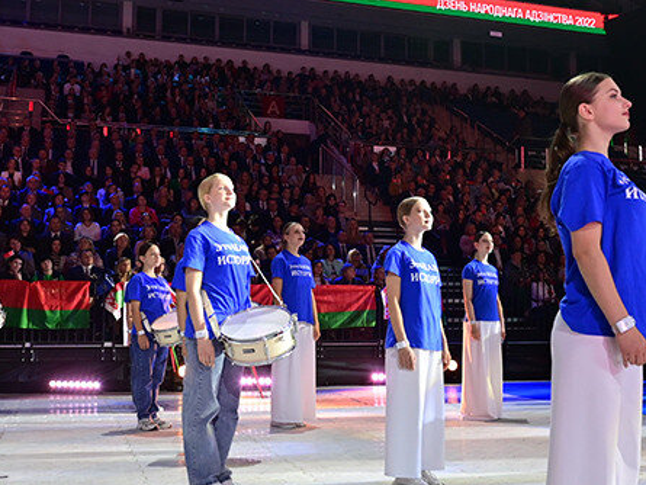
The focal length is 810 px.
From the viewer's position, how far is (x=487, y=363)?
9.13 meters

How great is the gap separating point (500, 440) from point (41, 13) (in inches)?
938

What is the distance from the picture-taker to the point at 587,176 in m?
2.92

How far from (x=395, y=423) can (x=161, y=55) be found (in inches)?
929

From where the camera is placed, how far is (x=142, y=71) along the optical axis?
935 inches

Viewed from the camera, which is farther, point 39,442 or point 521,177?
point 521,177

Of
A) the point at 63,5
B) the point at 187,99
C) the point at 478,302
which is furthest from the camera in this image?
the point at 63,5

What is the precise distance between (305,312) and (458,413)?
2.79 m

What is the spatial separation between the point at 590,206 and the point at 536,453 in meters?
4.43

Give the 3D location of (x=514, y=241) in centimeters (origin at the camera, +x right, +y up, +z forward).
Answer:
(422, 2, 1762)

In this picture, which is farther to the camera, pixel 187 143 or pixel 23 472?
pixel 187 143

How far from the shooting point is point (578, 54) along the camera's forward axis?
101 feet

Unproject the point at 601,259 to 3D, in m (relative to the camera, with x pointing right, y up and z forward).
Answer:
(0.99, -0.06, 2.84)

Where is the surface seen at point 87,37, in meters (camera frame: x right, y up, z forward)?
(-7.53, 6.61, 26.54)

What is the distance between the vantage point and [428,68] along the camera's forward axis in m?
29.2

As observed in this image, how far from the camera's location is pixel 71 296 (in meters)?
12.8

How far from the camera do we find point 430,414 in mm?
5338

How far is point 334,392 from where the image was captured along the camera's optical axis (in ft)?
42.6

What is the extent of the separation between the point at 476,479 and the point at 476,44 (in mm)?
26739

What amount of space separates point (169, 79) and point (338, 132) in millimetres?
5141

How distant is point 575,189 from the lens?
2.93 metres

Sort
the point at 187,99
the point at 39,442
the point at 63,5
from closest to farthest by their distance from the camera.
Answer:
the point at 39,442, the point at 187,99, the point at 63,5

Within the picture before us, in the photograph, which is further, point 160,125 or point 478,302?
point 160,125
